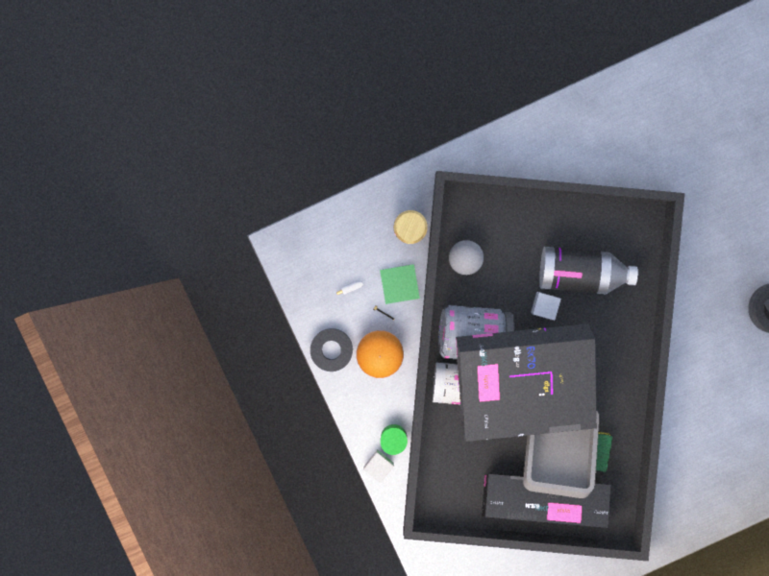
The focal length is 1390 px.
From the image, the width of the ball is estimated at 0.05m.
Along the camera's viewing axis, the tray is 2.27m out.
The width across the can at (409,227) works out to 0.05m.
